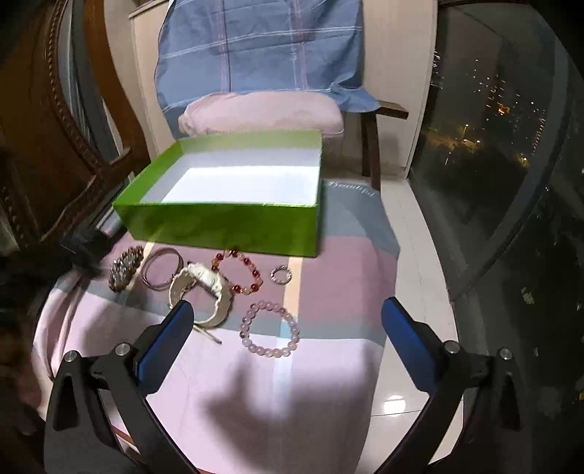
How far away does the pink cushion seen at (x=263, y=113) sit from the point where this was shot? It's 41.9 cm away.
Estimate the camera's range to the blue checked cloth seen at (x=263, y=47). 71.7 cm, roughly.
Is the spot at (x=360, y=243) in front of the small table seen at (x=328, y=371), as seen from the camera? No.
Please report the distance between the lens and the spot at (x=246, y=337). Maybe 19.2 cm.
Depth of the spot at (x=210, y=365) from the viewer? The spot at (x=210, y=365) sits about 17.3 cm away.
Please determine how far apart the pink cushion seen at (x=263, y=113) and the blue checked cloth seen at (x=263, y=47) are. ~64.2 cm
